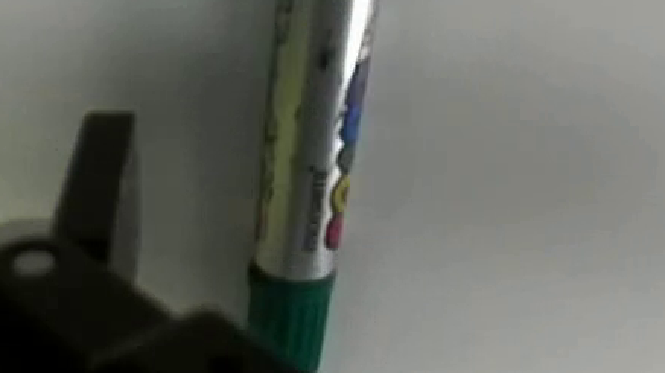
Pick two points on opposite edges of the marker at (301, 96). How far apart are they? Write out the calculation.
Actual size ~ 1.8 cm
Edge pixels: (266, 91), (362, 105)
Size in pixels = sqrt((362 - 266)**2 + (105 - 91)**2) = 97 px
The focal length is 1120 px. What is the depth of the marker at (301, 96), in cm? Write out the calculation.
Depth = focal length * actual size / size in pixels = 1120 * 1.8 / 97 = 20.8 cm
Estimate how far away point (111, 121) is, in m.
0.150
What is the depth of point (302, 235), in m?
0.219
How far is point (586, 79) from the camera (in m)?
0.226
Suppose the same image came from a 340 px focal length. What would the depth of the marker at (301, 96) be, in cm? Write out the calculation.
Depth = focal length * actual size / size in pixels = 340 * 1.8 / 97 = 6.3 cm
